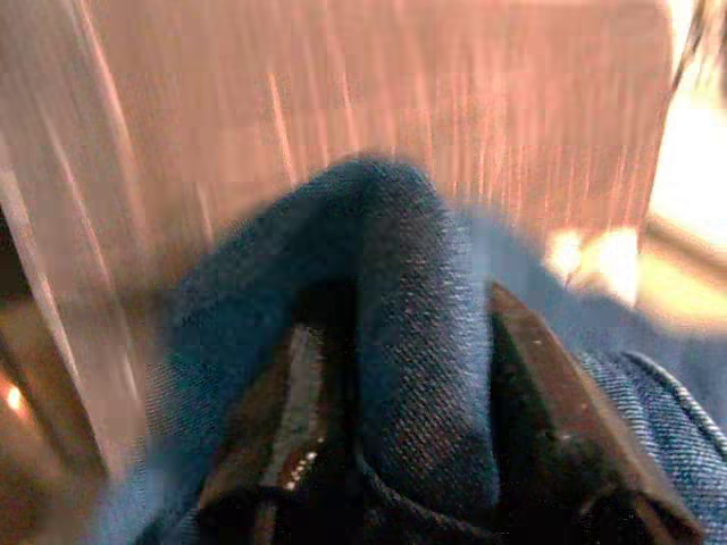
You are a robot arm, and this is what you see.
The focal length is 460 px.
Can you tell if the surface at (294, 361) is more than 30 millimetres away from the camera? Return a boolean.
true
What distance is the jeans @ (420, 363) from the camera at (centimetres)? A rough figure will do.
about 6 centimetres
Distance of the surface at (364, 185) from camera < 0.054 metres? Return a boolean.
false
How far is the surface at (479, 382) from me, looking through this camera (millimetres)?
about 61 millimetres
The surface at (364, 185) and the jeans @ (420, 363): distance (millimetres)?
about 38 millimetres
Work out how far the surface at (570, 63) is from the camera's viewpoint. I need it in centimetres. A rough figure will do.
about 22 centimetres
